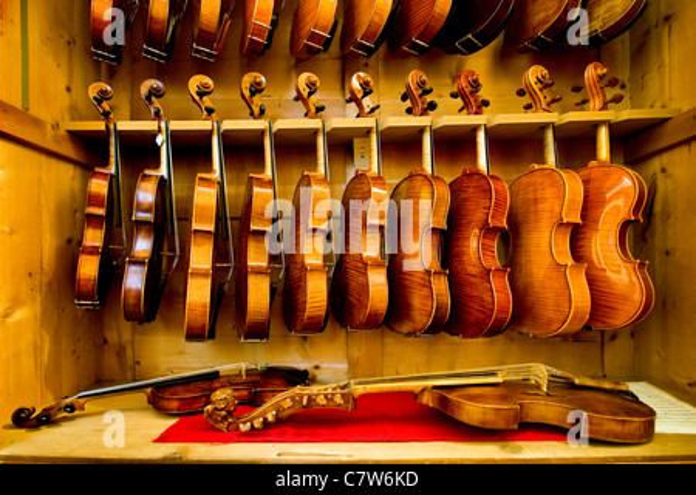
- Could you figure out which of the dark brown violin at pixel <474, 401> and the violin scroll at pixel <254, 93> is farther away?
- The violin scroll
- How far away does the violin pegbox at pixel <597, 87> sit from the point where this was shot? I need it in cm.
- 113.4 cm
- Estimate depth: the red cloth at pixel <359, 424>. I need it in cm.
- 101.7 cm
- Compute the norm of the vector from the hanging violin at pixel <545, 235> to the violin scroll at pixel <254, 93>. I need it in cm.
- 67.7 cm
